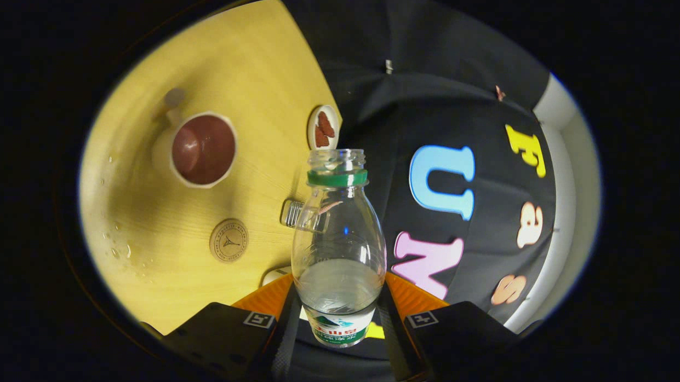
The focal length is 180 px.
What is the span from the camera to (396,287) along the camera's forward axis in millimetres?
102

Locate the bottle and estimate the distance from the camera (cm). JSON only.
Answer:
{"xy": [338, 235], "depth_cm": 8.8}

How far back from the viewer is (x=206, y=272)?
0.228 metres

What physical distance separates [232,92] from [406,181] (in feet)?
2.097

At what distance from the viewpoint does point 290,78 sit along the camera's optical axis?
0.382m

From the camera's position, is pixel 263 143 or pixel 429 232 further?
pixel 429 232

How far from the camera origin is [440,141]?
0.665 m

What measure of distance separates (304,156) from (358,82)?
2.156 feet

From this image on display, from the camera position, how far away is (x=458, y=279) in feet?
1.687

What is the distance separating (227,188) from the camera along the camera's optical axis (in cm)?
28.5

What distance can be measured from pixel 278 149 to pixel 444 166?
2.022 feet

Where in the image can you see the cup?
[203, 149]

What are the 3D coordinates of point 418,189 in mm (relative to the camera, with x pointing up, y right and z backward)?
(11, 300, -637)

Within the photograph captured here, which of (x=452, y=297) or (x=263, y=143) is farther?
(x=452, y=297)

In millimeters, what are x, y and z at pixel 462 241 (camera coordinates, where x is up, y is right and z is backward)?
(-218, 473, -550)

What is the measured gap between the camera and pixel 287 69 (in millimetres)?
357

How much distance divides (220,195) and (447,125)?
2.947 feet

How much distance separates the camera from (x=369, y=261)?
90 millimetres

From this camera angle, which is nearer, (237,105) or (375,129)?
(237,105)

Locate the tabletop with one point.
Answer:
(150, 175)
